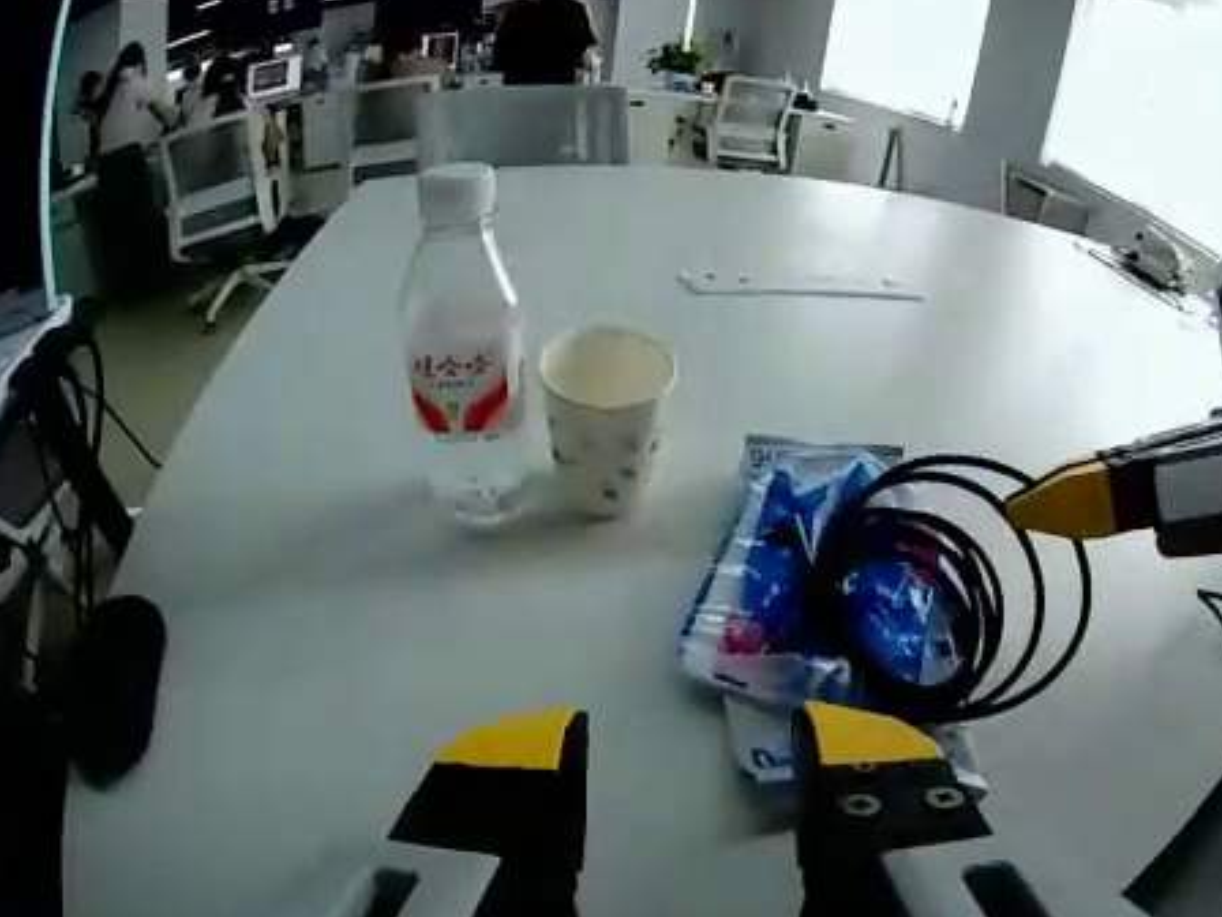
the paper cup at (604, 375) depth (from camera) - 30.4 centimetres
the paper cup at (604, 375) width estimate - 4.9 centimetres
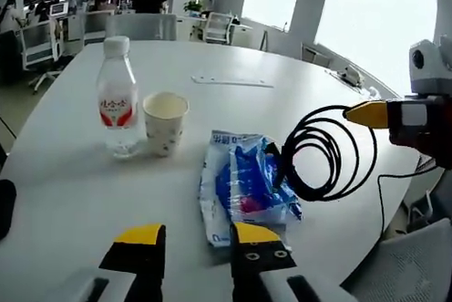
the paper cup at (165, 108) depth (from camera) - 29.8 centimetres
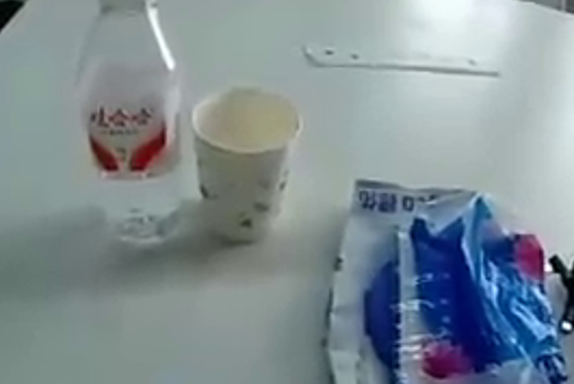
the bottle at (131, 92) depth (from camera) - 21.4 centimetres
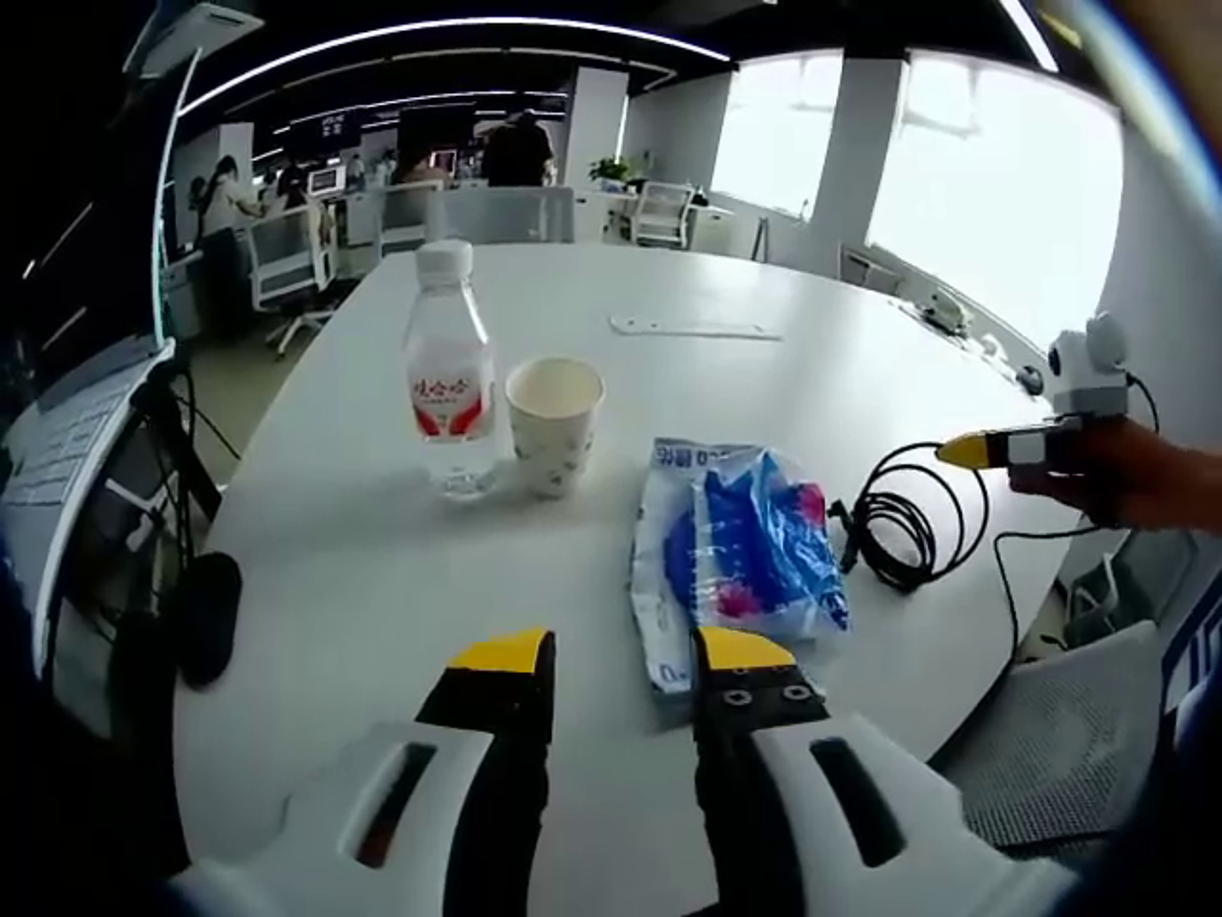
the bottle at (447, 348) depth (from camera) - 20.2 centimetres
